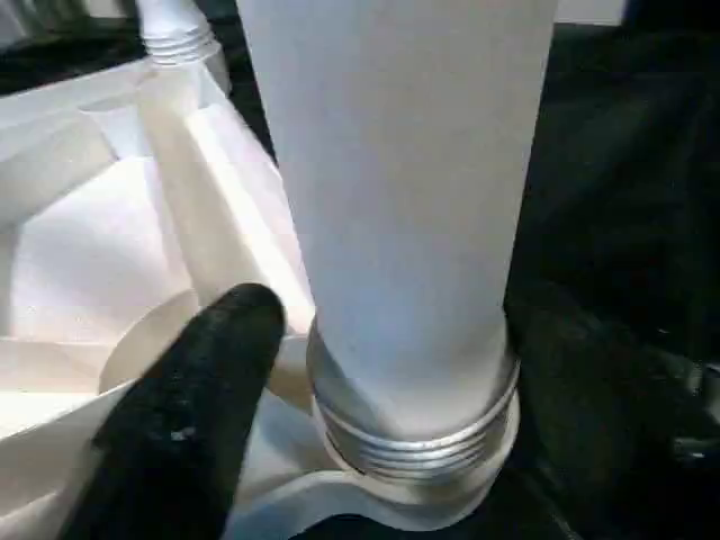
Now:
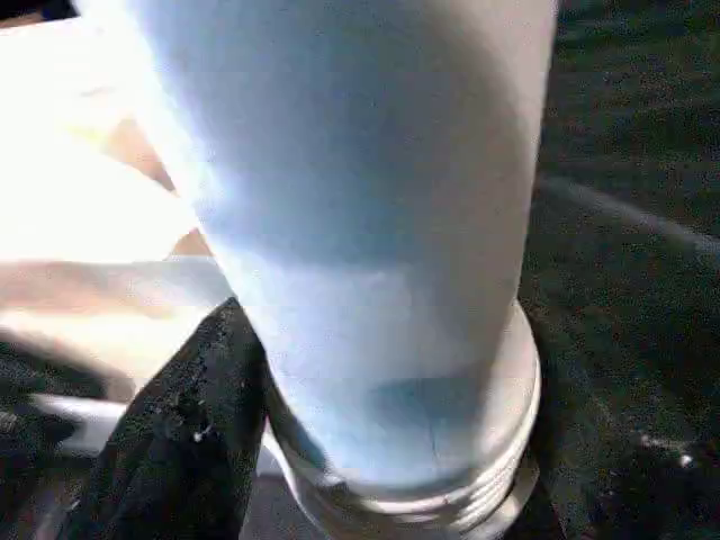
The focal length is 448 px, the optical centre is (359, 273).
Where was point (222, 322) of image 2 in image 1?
on the gripper
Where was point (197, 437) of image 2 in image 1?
on the gripper
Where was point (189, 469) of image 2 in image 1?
on the gripper
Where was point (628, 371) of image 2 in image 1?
on the gripper
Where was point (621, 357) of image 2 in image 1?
on the gripper
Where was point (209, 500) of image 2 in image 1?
on the gripper
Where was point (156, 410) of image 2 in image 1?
on the gripper
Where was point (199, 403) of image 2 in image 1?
on the gripper
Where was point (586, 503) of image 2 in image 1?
on the gripper
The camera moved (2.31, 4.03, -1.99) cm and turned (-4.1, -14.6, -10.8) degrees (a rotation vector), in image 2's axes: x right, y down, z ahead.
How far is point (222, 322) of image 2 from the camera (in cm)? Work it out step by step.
Match in image 1: it moves with the camera, so can't triangulate
Depth ~ 8.2 cm
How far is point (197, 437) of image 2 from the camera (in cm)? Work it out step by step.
Match in image 1: it moves with the camera, so can't triangulate
Depth ~ 6.5 cm
